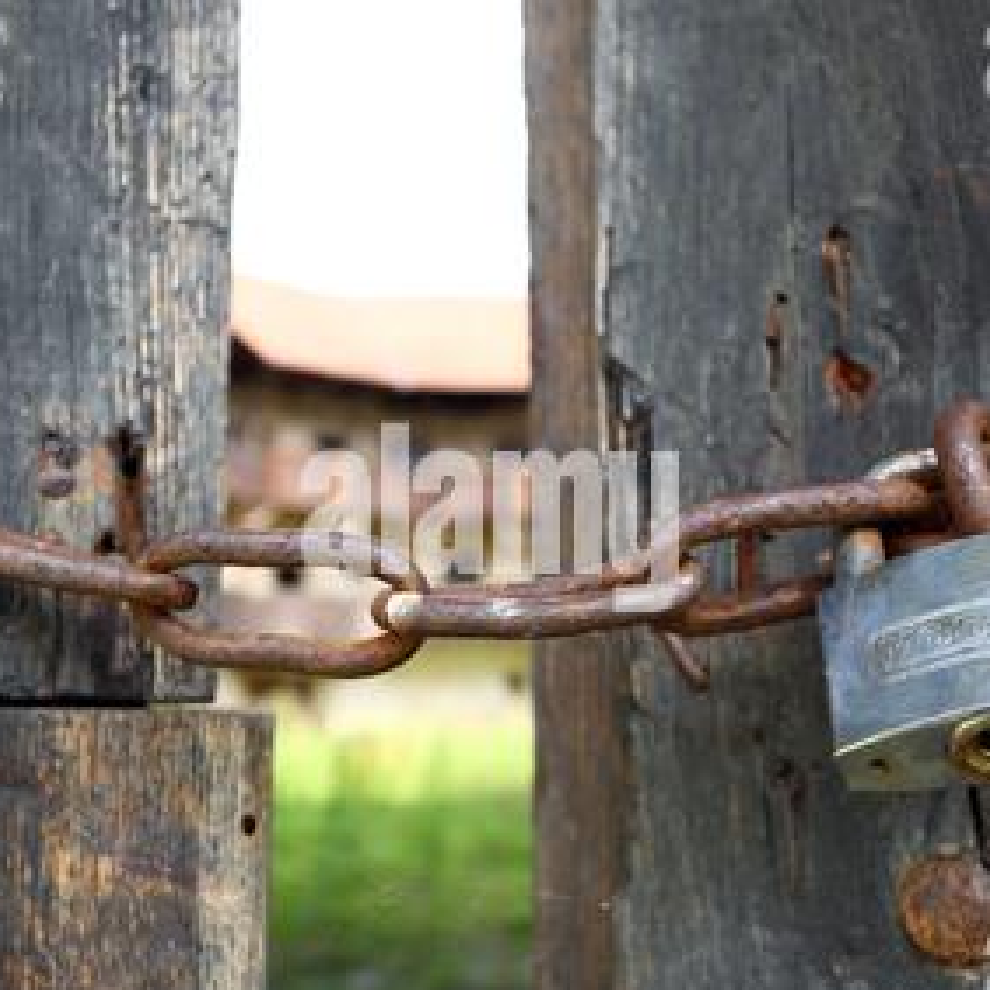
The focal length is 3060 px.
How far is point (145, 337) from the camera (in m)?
0.614
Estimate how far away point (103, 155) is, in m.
0.613
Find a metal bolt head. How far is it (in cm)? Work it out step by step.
Location: (953, 907)
Opposite edges: (921, 862), (981, 960)
Size in pixels = sqrt((981 - 921)^2 + (960 - 862)^2) = 115 px
Physical size ≈ 2.3 cm
Distance = focal length * physical size / size in pixels = 3060 * 2.3 / 115 = 61.2 cm
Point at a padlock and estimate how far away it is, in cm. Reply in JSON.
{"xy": [988, 648], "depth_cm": 53.8}
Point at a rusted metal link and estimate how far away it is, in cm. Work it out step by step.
Location: (536, 610)
Opposite edges: (376, 620), (701, 592)
Size in pixels = sqrt((701 - 376)^2 + (620 - 592)^2) = 326 px
Physical size ≈ 5.9 cm
Distance = focal length * physical size / size in pixels = 3060 * 5.9 / 326 = 55.4 cm
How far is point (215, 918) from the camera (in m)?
0.611
